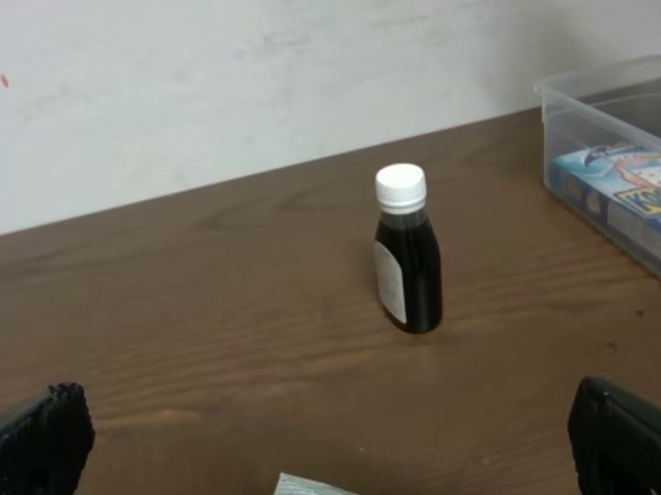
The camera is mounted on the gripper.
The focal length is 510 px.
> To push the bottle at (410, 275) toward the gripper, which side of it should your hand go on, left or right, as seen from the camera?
Right
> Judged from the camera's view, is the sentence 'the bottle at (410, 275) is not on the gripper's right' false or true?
False
